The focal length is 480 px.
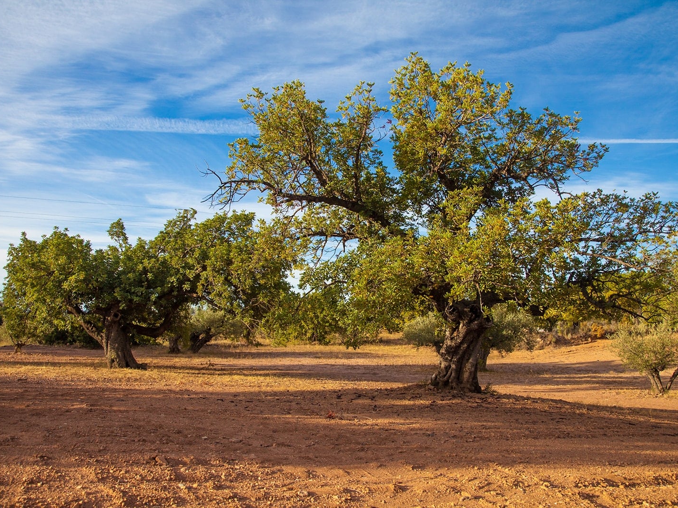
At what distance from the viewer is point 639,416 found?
11.5 meters

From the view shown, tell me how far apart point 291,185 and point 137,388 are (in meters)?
6.85

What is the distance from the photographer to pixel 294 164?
12045 millimetres

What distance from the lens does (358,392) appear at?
45.9 feet

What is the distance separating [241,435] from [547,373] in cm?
2304

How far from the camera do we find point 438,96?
1132 cm

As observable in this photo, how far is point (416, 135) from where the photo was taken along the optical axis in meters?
11.1

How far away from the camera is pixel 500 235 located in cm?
850

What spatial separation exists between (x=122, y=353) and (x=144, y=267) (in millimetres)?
3767

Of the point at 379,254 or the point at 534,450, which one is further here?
the point at 379,254

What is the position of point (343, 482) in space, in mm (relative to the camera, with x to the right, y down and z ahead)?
(48, 2583, 5465)

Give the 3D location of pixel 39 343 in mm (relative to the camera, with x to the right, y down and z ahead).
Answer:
(-22097, 6607, 35687)

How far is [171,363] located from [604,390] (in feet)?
63.5

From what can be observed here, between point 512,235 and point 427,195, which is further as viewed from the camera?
point 427,195

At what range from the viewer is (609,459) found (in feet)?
22.9

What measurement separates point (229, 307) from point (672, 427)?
1231 centimetres

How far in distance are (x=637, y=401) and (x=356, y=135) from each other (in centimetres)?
1255

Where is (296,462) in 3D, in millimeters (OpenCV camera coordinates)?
(-548, 2657, 6176)

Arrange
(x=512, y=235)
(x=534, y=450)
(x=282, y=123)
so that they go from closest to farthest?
(x=534, y=450) < (x=512, y=235) < (x=282, y=123)

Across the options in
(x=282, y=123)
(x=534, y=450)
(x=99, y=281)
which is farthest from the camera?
(x=99, y=281)

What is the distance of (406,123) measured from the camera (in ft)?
38.7

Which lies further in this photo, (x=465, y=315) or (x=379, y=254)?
(x=465, y=315)

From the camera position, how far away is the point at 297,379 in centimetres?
1837
